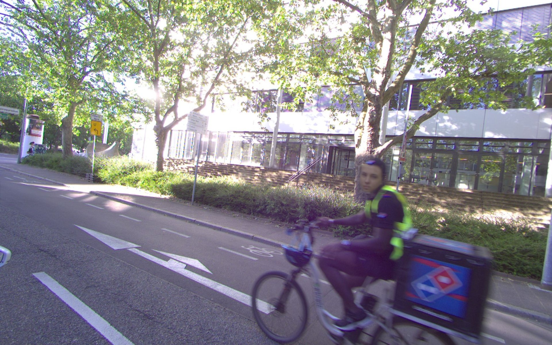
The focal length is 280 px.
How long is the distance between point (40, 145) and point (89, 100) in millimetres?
11974

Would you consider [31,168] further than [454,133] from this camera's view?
Yes

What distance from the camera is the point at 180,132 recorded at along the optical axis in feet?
112

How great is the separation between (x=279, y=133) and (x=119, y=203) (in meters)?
16.5

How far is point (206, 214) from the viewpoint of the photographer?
32.2 feet

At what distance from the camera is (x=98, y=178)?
15003 mm

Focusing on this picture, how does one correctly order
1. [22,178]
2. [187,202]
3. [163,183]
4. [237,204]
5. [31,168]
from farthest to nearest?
1. [31,168]
2. [22,178]
3. [163,183]
4. [187,202]
5. [237,204]

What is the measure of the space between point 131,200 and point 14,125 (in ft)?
179

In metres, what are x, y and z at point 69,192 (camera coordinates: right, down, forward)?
(-8.28, 0.48, 11.31)

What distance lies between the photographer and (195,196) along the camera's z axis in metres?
11.6

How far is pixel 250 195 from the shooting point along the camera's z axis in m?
10.8

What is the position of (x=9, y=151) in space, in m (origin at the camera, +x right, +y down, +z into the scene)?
(-37.48, -3.94, 39.79)

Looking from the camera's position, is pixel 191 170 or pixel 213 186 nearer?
pixel 213 186

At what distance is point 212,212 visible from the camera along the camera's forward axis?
1030 cm

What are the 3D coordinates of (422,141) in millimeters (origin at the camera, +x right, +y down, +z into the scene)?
(11917, -3041, 23261)

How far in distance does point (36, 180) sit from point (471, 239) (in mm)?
18334

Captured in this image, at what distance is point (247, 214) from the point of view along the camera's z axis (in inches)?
402

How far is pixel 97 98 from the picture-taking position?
20.7 meters

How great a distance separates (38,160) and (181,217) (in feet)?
57.9

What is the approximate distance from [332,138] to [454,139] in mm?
11074

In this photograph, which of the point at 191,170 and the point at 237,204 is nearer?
the point at 237,204

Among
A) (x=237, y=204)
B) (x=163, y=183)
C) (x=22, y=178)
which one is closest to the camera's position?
(x=237, y=204)

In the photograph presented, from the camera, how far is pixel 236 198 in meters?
10.8
